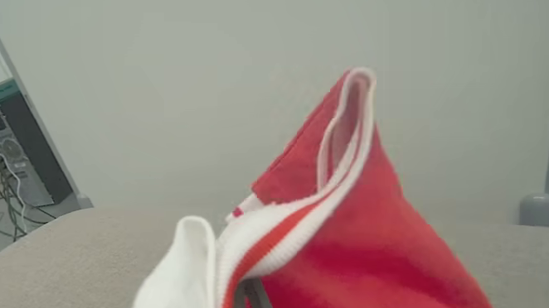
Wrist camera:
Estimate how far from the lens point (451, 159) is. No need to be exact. 616 millimeters, roughly.
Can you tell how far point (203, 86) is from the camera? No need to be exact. Roughly 740 millimeters from the viewpoint.
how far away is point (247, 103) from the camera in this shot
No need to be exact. Looks like 718 millimeters.
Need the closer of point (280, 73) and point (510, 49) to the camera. The closer one is point (510, 49).
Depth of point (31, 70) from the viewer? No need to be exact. Point (31, 70) sits about 903 millimeters away.
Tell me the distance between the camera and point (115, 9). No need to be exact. 755 millimeters, roughly.
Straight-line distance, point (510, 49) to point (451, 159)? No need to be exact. I get 150 millimeters.
